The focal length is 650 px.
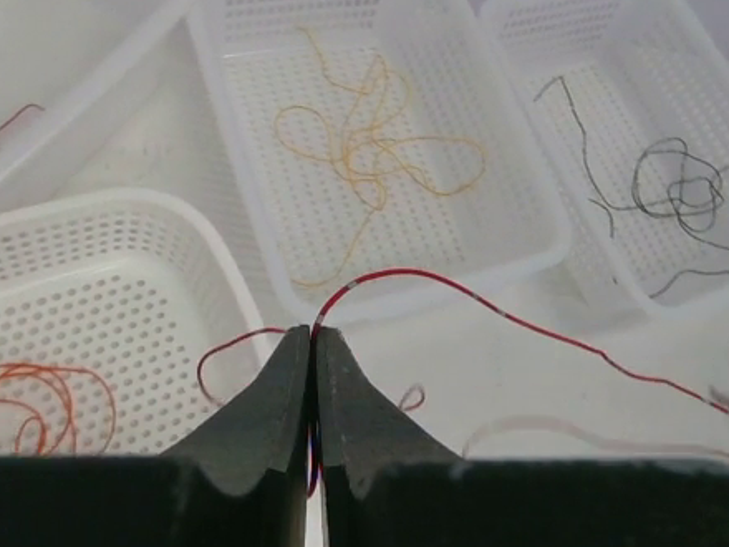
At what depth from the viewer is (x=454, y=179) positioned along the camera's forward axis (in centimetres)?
64.9

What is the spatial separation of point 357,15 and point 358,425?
2.140 ft

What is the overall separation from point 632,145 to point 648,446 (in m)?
0.337

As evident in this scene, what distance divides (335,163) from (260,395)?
1.798ft

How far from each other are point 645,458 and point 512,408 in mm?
135

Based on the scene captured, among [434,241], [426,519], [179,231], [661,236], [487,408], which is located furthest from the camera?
[661,236]

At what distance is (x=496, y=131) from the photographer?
0.606 metres

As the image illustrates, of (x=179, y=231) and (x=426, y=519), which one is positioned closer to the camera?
(x=426, y=519)

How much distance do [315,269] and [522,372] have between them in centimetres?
21.4

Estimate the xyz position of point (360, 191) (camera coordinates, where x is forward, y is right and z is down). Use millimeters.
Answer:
(628, -7, -78)

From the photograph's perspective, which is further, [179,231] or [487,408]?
[487,408]

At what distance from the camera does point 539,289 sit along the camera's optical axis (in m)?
0.650

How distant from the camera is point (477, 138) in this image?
0.625m

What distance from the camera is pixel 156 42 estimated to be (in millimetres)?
453

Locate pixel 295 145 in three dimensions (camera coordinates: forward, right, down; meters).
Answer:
(0.625, -0.070, -0.124)

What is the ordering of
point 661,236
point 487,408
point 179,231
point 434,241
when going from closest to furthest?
point 179,231 → point 487,408 → point 434,241 → point 661,236

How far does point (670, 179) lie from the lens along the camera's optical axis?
2.461 feet

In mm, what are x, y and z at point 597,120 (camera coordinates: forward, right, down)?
(757, 262, -174)

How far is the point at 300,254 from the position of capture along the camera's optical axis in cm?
58.5

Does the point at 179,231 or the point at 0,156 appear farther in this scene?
the point at 179,231

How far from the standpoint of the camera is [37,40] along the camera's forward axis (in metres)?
0.582

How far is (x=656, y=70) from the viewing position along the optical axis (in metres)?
0.761

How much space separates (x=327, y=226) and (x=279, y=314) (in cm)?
15.2
